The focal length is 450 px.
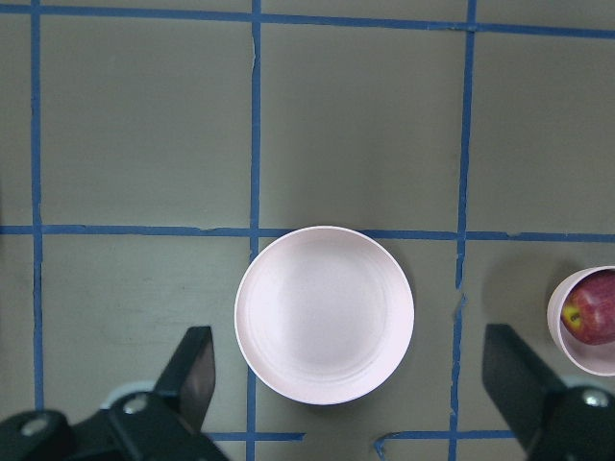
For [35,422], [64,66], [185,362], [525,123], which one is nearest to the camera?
[35,422]

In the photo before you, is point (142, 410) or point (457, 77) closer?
point (142, 410)

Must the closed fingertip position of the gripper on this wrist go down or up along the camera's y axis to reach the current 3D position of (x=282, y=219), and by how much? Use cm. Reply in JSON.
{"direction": "up", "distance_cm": 4.9}

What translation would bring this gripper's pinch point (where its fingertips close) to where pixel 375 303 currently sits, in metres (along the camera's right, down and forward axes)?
(0.057, 0.047, 0.356)

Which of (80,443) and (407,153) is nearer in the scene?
(80,443)

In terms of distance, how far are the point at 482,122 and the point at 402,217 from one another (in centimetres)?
14.4

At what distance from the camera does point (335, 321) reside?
51.5 centimetres

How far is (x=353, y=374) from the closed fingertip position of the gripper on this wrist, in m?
0.376

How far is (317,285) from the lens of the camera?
1.677ft

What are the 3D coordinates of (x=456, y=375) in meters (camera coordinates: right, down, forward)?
(0.168, 0.174, 0.533)

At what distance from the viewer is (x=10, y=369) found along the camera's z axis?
1.651ft

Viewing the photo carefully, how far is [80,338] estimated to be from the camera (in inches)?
19.92

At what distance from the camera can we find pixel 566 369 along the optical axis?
54.2cm

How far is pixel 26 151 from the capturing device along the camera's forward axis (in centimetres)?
49.2

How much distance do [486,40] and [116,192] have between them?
453 mm

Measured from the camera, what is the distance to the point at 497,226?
1.727 ft

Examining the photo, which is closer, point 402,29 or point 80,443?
point 80,443

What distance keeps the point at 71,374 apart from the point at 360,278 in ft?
1.133

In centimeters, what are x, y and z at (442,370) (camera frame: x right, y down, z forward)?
(15.0, 16.8, 53.1)

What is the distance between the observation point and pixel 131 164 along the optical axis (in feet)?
1.640

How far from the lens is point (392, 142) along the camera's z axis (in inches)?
20.25

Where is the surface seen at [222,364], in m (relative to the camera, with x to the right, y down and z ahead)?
(-0.107, 0.156, 0.517)

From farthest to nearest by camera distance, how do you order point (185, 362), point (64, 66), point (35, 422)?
point (64, 66), point (185, 362), point (35, 422)

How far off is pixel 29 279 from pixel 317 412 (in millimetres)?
359

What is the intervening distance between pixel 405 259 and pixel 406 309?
59 millimetres

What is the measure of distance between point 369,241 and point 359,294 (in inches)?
2.60

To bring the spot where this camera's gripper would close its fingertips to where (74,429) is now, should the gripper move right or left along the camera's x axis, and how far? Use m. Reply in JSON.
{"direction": "left", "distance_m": 0.065}
